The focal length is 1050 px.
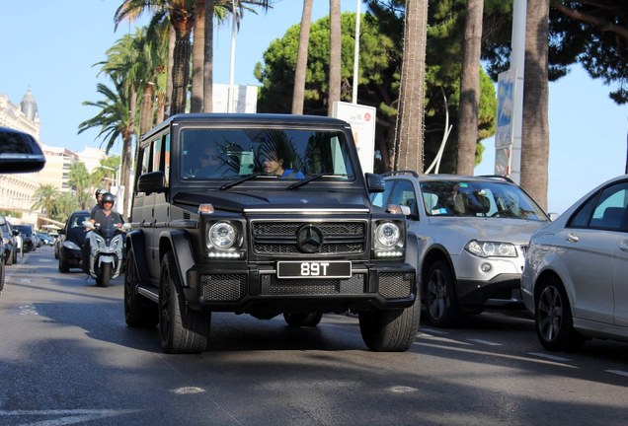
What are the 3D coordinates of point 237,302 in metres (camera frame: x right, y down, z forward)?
(-0.61, 0.71, 8.34)

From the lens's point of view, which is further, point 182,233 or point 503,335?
point 503,335

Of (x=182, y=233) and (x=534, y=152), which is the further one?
(x=534, y=152)

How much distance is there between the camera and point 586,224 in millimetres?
9672

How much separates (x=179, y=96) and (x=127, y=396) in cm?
3038

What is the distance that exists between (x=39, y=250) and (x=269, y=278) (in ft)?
211

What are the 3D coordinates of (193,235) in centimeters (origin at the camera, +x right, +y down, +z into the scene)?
(-100, 18, 873)

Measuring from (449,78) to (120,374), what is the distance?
131 ft

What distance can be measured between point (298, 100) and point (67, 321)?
23.8 metres

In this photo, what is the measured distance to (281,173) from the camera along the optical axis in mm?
9656

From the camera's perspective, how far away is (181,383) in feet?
24.8

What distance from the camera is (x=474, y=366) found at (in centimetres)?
876

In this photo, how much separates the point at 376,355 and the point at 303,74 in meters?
26.5

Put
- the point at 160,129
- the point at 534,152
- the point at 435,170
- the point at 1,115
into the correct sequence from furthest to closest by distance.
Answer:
1. the point at 435,170
2. the point at 534,152
3. the point at 160,129
4. the point at 1,115

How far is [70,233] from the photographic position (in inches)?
1041

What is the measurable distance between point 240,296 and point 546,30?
511 inches

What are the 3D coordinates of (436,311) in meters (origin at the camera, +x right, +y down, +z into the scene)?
(1.45, 1.16, 12.41)

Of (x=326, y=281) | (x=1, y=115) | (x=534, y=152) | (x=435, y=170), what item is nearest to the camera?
(x=1, y=115)

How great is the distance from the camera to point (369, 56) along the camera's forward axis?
47.8m

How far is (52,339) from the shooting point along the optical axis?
10258 mm

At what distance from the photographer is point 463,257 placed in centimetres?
1181

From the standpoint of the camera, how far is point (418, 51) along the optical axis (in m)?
21.1

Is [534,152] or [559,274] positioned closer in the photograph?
[559,274]
